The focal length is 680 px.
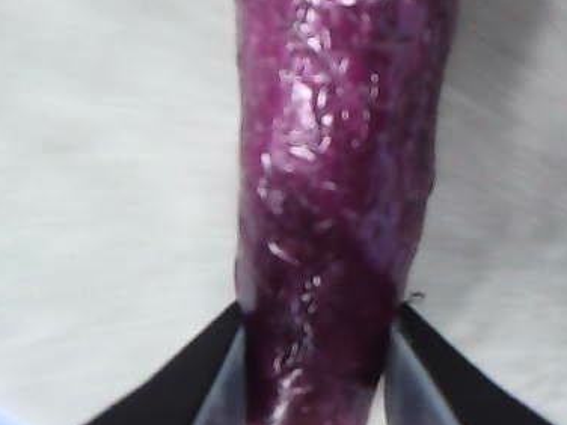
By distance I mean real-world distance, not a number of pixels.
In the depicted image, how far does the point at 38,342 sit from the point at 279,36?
133 mm

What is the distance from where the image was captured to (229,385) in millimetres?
105

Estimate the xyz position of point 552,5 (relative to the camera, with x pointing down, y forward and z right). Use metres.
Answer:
(-0.044, 0.142, 0.058)

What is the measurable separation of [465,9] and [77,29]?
3.66 inches

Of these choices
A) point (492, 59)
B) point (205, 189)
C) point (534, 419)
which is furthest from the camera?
point (205, 189)

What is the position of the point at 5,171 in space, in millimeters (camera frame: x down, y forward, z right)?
(-11, 182, -73)

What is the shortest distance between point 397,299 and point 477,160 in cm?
5.2

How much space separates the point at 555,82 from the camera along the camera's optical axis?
145mm

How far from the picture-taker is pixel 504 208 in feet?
0.504

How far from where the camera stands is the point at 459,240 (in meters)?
0.158

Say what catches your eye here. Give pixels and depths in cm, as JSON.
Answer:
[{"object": "eggplant", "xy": [340, 128], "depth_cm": 9.5}]

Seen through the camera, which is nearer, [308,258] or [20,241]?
[308,258]

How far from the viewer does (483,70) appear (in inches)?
5.83

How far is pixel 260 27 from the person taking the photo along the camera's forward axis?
95mm

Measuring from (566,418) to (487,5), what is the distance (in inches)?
3.86

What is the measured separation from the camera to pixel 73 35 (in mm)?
169

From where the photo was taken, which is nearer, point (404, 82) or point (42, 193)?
point (404, 82)

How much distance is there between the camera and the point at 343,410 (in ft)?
0.388
